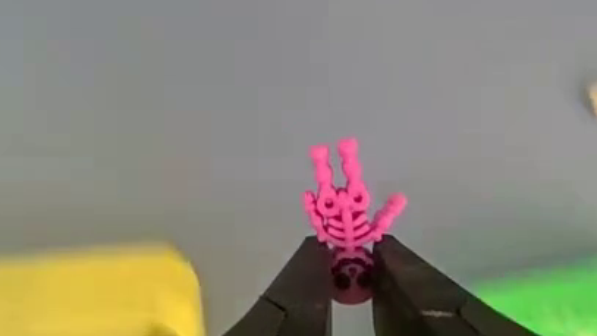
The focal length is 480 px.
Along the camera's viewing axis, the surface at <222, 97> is 19.0 centimetres out.
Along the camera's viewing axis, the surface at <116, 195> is 19.7 centimetres out.
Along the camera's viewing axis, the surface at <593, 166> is 21.9 centimetres out.
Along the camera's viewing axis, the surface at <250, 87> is 19.0 centimetres out.
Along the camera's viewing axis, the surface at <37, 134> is 18.6 centimetres out.
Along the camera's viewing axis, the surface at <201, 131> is 19.3 centimetres out.
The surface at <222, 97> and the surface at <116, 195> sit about 6.0 centimetres from each other.
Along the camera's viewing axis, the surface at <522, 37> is 19.7 centimetres out.
